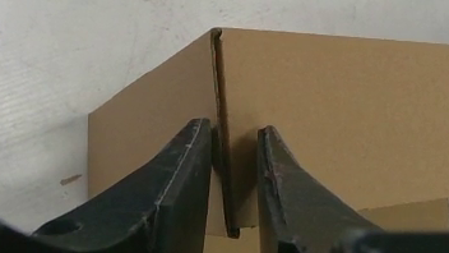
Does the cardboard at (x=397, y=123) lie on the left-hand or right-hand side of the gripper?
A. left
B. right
B
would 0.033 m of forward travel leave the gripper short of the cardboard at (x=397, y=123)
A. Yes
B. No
B
